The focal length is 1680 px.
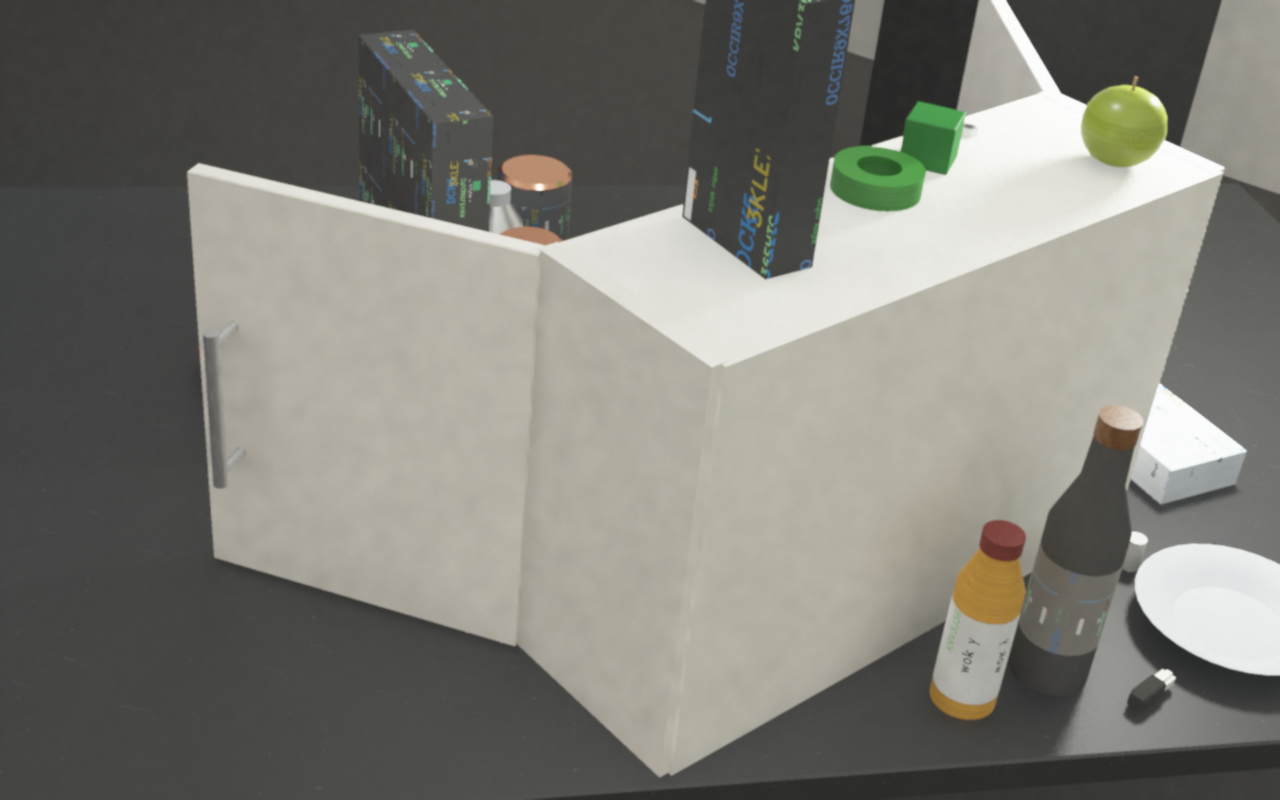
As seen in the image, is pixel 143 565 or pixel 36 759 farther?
pixel 143 565

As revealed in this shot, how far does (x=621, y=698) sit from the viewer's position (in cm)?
115.7

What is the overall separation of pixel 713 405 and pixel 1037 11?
183.2cm

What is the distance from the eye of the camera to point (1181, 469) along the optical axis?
145.5cm

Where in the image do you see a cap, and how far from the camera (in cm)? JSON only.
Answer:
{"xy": [1135, 552], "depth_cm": 137.5}

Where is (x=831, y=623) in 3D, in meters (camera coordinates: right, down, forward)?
(0.136, 0.159, 1.197)

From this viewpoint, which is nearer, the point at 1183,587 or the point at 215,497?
the point at 215,497

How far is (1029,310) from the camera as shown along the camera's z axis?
45.98 inches

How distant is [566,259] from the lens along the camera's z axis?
1.06 meters

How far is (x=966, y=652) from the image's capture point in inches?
46.91

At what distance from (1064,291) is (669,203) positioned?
29.71 inches

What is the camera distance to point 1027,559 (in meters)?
1.36

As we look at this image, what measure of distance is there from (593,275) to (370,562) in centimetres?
33.1

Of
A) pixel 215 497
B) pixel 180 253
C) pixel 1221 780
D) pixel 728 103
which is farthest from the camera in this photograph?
pixel 1221 780

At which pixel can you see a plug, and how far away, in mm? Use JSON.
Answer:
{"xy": [1150, 690], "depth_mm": 1244}

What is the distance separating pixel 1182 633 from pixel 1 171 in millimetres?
2537

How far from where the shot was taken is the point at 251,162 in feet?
10.77

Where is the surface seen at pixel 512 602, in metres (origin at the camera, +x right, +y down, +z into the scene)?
(-0.093, 0.147, 1.222)

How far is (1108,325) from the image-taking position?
1256 mm
